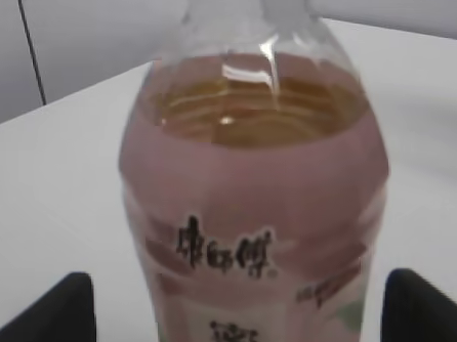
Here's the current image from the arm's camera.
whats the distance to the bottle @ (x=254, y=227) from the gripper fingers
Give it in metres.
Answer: 0.03
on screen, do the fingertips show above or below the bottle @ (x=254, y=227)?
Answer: below
